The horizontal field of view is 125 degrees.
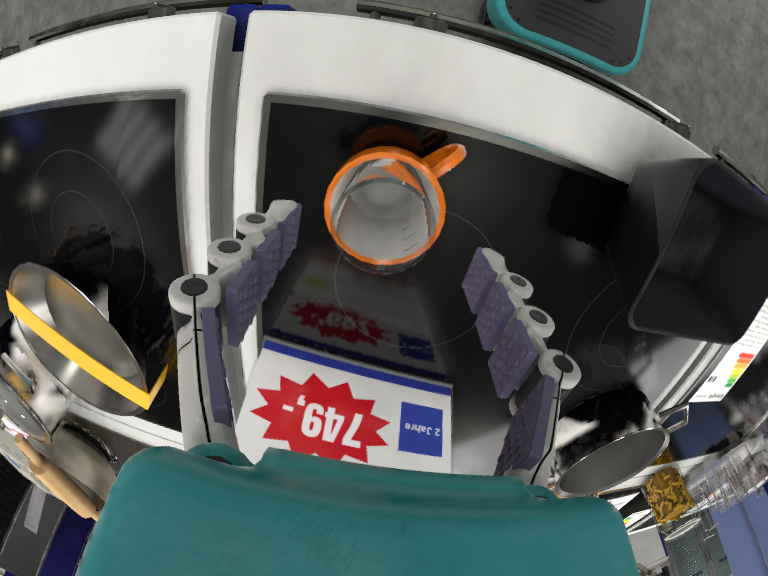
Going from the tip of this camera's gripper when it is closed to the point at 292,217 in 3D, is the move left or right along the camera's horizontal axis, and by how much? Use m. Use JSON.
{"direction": "left", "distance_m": 0.038}

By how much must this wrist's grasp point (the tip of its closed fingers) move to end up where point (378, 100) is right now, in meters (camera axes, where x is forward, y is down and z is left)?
(0.078, -0.122, 0.005)

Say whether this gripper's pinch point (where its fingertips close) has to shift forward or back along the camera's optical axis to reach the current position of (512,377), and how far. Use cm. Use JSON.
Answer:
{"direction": "back", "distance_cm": 4.4}

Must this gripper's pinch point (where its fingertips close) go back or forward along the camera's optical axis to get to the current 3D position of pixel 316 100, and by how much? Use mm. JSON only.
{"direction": "forward", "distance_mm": 75}

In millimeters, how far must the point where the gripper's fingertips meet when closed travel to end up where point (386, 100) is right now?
145

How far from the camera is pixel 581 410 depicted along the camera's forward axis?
386 mm

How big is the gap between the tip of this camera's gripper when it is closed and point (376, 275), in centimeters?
15.3

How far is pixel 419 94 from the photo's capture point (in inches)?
8.83

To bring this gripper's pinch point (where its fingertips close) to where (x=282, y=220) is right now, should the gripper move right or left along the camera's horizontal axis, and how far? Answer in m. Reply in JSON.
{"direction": "left", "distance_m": 0.040}

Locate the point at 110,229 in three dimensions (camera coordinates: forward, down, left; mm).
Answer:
(279, -60, 279)

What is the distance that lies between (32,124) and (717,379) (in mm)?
1017

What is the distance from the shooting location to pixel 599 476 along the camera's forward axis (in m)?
0.425

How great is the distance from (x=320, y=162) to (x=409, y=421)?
25.0 cm

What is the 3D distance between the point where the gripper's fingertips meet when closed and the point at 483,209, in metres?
0.149

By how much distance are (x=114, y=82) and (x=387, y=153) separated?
0.261m

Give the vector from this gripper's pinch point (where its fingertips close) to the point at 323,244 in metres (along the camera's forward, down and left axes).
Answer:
(0.138, -0.024, 0.051)

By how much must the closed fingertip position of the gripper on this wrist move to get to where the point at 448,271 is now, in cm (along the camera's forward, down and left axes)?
(14.9, -0.2, -5.5)

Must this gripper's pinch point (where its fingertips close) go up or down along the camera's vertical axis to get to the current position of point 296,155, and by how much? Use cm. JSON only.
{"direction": "up", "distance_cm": 8.8}

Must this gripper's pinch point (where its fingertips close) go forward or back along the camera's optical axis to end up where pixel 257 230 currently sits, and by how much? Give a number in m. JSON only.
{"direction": "back", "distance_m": 0.029}

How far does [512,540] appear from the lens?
0.037m
